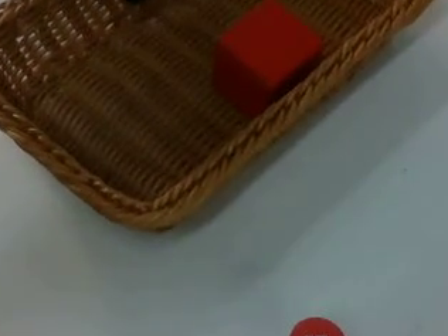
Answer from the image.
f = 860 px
For the red block near (268,51), the stationary target, which direction must the basket near (95,80) be moved horizontally in the image? Format: JSON
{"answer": "right"}

Is the red block near (268,51) narrow enough to grasp if the fingers open to 0.04 meters? Format: JSON
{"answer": false}

